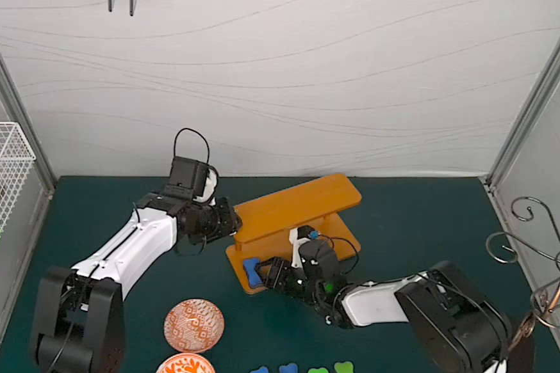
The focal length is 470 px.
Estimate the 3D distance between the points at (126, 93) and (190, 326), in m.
0.538
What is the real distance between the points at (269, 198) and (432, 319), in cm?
49.9
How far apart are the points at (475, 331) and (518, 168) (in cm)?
80.2
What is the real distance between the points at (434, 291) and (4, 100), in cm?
96.6
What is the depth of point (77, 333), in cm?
54.0
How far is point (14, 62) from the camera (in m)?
0.996
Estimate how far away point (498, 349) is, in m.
0.584
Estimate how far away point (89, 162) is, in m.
1.230
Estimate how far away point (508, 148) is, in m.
1.172
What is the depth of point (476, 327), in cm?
57.3
